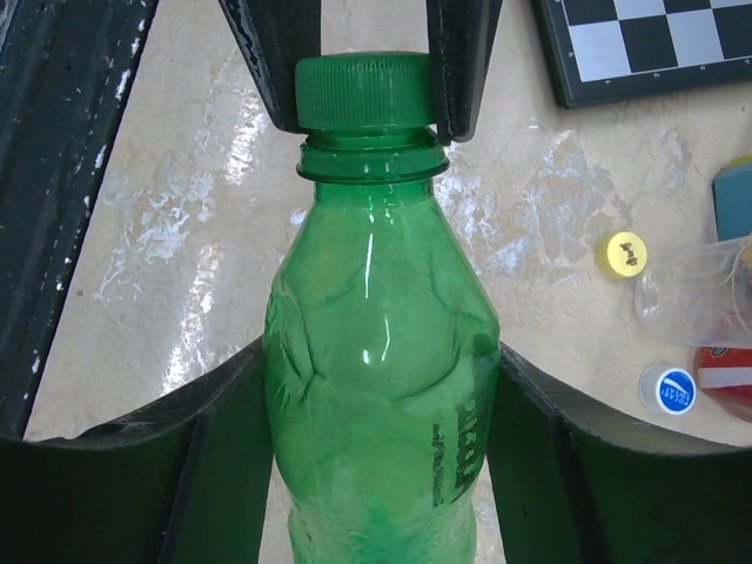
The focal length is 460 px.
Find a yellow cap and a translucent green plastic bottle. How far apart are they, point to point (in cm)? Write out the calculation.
Yellow cap: pixel (623, 252), depth ≈ 28.9 cm
Translucent green plastic bottle: pixel (382, 331), depth ≈ 9.4 cm
Difference across the image ≈ 15.4 cm
Depth difference = 28.9 − 9.4 = 19.5 cm
Straight-line distance = √(difference across the image² + depth difference²) = √(15.4² + 19.5²) = 24.8 cm
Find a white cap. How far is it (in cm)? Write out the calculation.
Location: (666, 387)
Edges: (665, 412), (670, 367)
Apparent size = √((670 − 665)² + (412 − 367)²) = 45 px
Actual size ≈ 2.8 cm
Distance = focal length × actual size ÷ apparent size = 460 × 2.8 ÷ 45 = 28.6 cm
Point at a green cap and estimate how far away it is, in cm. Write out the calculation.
Location: (356, 91)
Edges: (296, 94), (430, 89)
Apparent size = √((430 − 296)² + (94 − 89)²) = 134 px
Actual size ≈ 2.5 cm
Distance = focal length × actual size ÷ apparent size = 460 × 2.5 ÷ 134 = 8.6 cm
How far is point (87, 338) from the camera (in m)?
0.245
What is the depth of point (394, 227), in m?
0.093
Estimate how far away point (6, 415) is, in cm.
23.3
